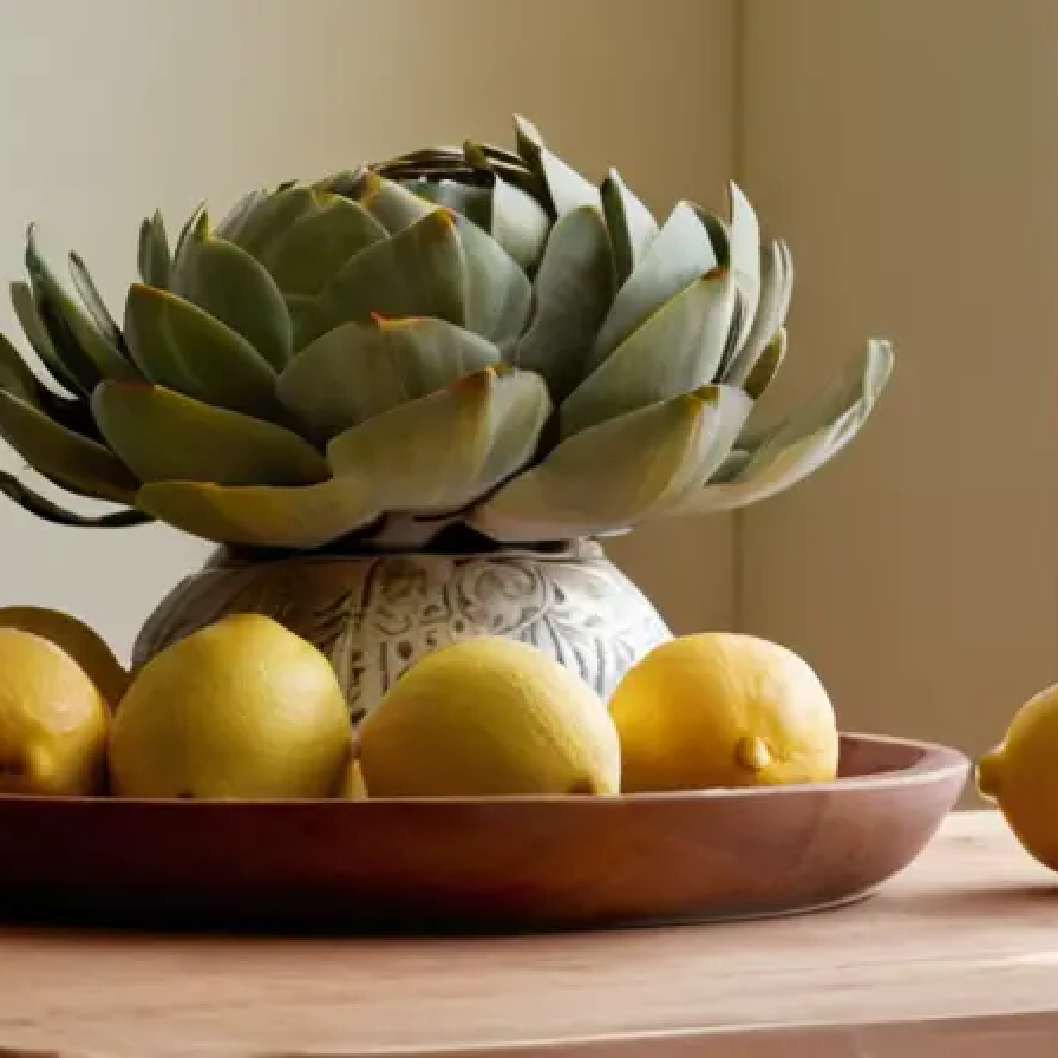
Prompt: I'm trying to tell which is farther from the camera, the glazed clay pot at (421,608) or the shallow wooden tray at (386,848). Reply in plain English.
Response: The glazed clay pot.

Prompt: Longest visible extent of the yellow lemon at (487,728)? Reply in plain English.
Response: About 7.0 cm.

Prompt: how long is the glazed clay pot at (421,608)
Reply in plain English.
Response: 16.0 cm or so.

